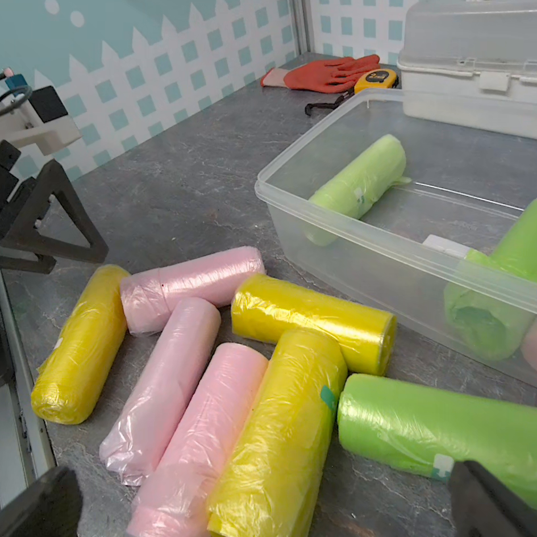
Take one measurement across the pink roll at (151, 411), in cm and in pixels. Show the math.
Actual size ≈ 14.1 cm
Edge pixels: (118, 474), (210, 304)
Size in the image = √((210 − 118)² + (474 − 304)²) = 193 px
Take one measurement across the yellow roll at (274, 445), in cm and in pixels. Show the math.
Actual size ≈ 5.4 cm
Edge pixels: (240, 437), (325, 458)
Size in the image = √((325 − 240)² + (458 − 437)²) = 88 px
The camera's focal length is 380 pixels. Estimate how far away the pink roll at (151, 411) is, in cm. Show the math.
Distance = focal length × actual size / size in the image = 380 × 14.1 / 193 = 27.8 cm
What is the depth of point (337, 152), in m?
0.42
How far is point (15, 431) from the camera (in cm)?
34.6
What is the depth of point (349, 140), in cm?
42.6
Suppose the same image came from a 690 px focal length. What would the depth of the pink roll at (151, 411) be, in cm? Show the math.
Distance = focal length × actual size / size in the image = 690 × 14.1 / 193 = 50.4 cm
